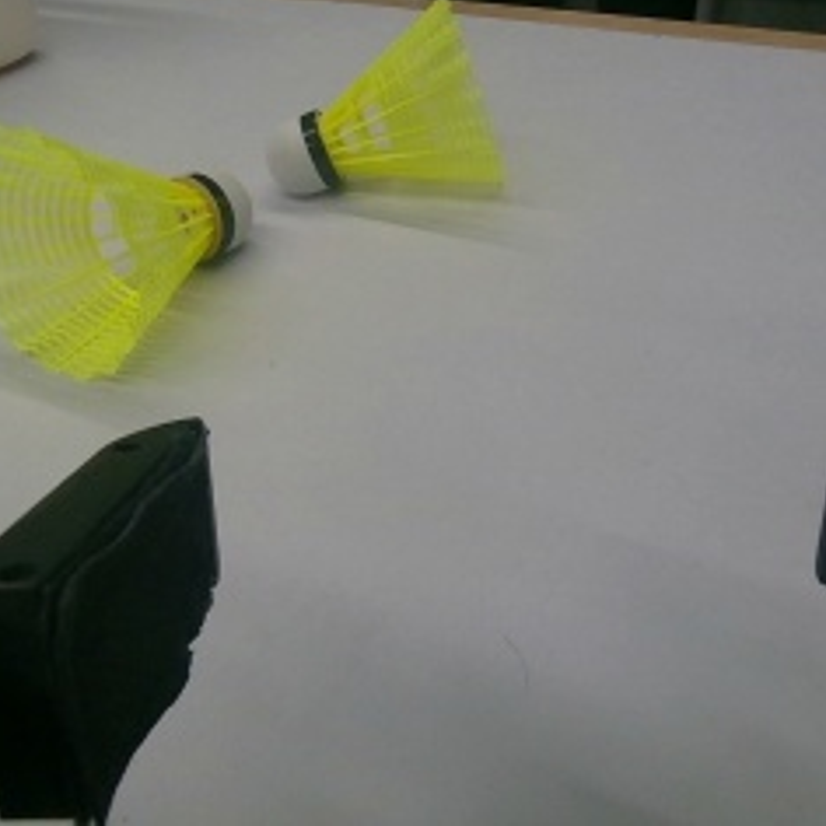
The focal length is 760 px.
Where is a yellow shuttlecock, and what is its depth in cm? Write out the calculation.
Pixel: (89, 232)
Edges: (60, 373), (111, 159)
Span in the image = sqrt((111 - 60)^2 + (373 - 159)^2) = 220 px
True span ≈ 6.0 cm
Depth = focal length * true span / span in the image = 760 * 6.0 / 220 = 20.7 cm
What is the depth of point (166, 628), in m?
0.080
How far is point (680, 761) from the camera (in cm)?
12.7
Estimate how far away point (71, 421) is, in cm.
19.3
